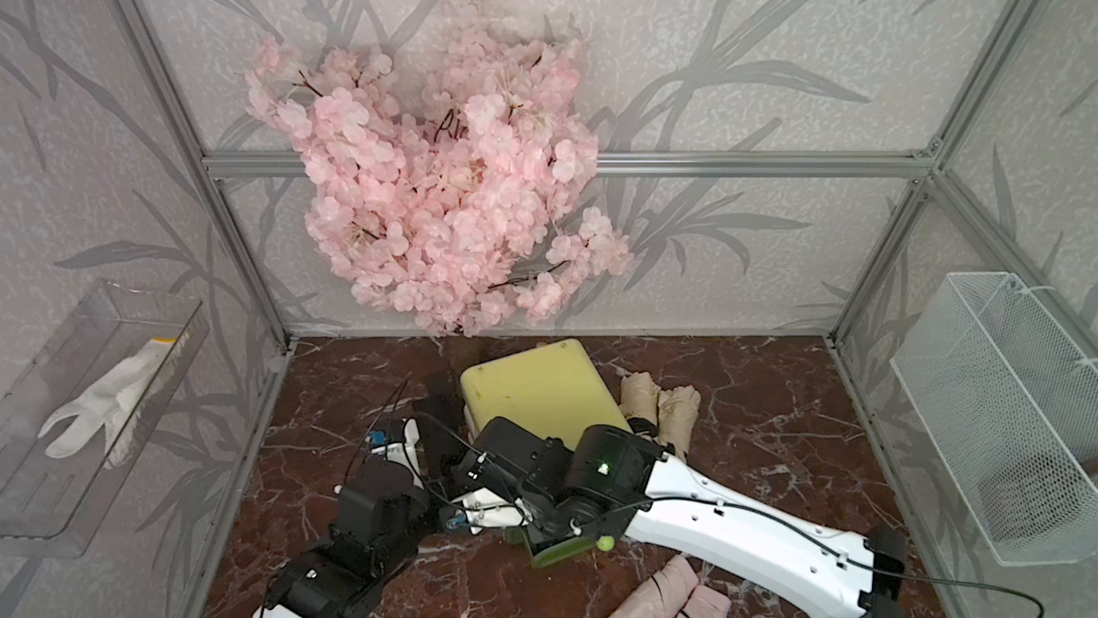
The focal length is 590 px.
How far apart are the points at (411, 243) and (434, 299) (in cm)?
10.0
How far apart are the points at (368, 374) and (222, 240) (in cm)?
34.9
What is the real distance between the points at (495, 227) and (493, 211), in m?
0.018
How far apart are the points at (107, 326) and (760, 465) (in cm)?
102.9
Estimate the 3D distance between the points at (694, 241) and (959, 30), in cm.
47.0
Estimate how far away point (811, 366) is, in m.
1.187
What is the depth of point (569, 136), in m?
0.640
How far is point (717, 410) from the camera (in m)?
1.109
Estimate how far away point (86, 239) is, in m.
0.746
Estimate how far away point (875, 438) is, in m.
1.112
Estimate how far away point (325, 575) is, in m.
0.545
